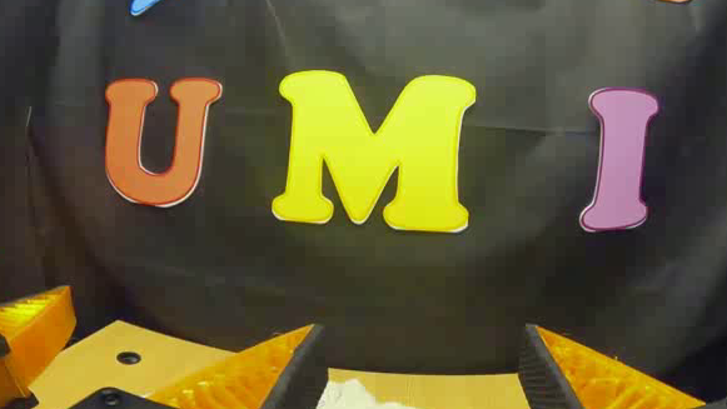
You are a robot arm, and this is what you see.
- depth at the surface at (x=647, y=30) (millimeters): 692
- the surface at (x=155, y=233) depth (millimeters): 885
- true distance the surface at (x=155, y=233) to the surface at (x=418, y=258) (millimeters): 617
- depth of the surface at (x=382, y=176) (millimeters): 806
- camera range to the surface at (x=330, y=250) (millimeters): 827
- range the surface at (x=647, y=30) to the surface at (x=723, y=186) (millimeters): 472
